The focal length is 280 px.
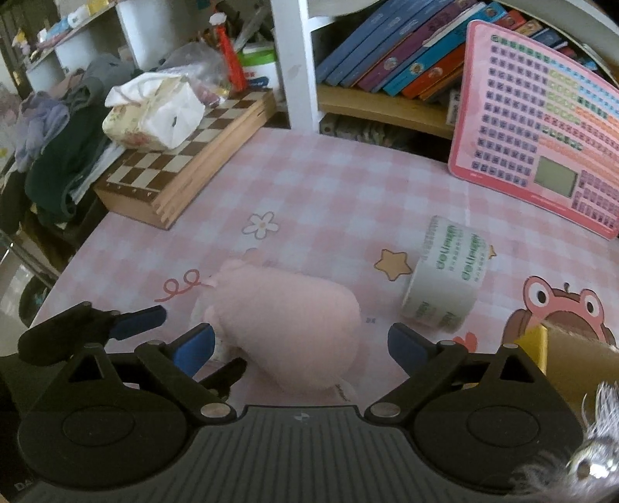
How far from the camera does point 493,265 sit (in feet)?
0.815

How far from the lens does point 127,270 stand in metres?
0.292

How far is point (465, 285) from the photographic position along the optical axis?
16.2 cm

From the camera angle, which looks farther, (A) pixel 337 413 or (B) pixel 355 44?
(B) pixel 355 44

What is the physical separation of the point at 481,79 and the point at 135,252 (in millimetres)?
466

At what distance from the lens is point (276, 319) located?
0.163 m

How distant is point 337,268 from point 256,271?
0.108 meters

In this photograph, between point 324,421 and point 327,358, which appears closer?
point 324,421

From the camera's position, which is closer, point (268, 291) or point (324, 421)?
point (324, 421)

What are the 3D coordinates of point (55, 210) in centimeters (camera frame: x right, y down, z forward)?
(-36.9, -7.2, 31.9)

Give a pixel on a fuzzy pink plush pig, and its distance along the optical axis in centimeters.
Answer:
(286,325), 16.2 centimeters

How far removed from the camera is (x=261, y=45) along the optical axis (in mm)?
405

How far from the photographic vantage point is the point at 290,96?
1.203ft

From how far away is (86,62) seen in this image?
22.91 inches

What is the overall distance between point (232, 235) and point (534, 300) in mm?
329

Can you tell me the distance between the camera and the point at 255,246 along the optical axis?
29.1 cm

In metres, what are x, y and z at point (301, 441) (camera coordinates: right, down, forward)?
(0.001, 0.034, 0.046)

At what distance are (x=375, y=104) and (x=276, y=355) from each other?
0.374m
